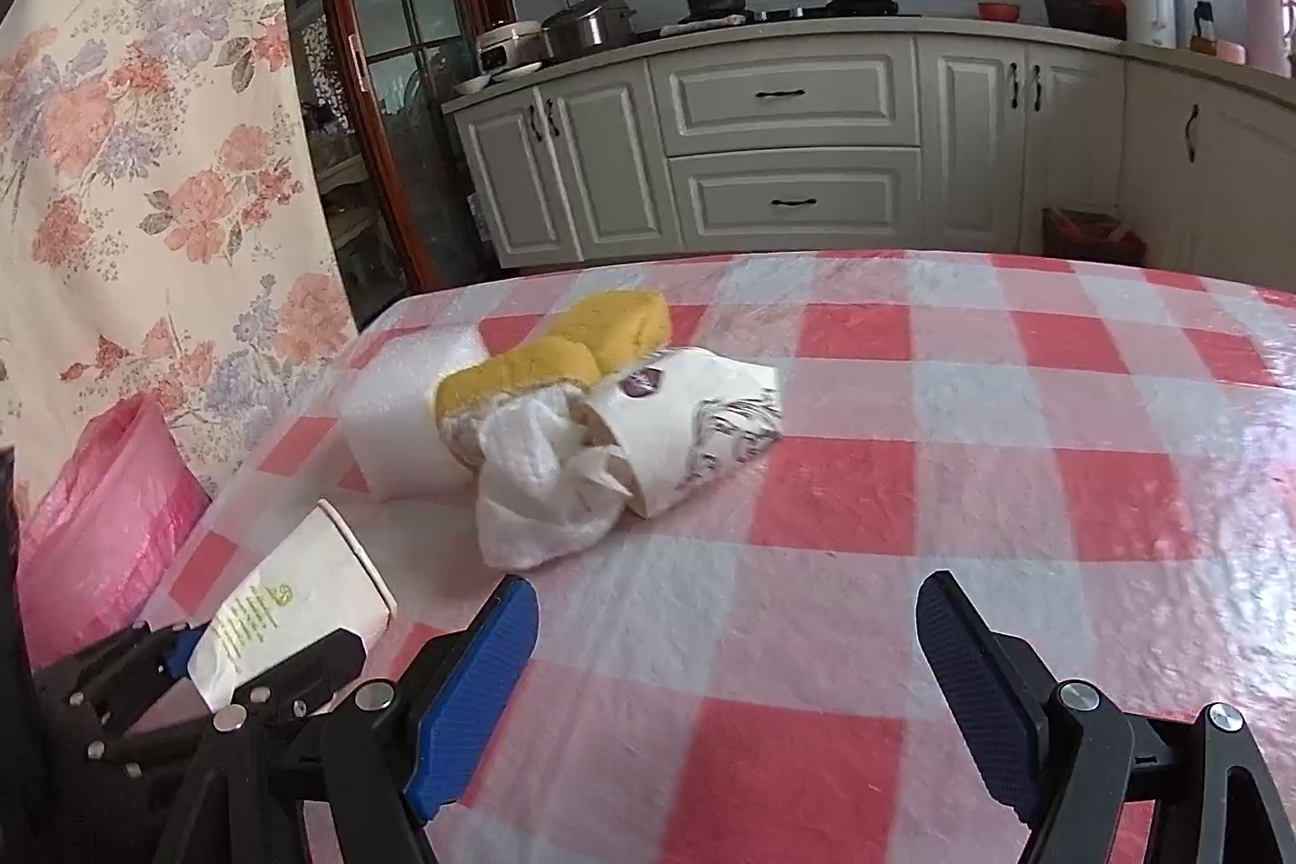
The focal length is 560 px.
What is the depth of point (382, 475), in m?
0.227
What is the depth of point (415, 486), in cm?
23.0
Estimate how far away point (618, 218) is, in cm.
169.8
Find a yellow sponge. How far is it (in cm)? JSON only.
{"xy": [549, 360], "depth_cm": 19.6}
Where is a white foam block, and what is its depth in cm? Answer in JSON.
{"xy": [388, 413], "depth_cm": 20.8}
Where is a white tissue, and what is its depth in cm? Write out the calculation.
Location: (549, 495)
Endpoints: (518, 397), (565, 554)
Size in the image = sqrt((565 - 518)**2 + (554 - 397)**2) = 164 px
Real size ~ 5.4 cm
Depth = focal length * real size / size in the image = 560 * 5.4 / 164 = 18.4 cm
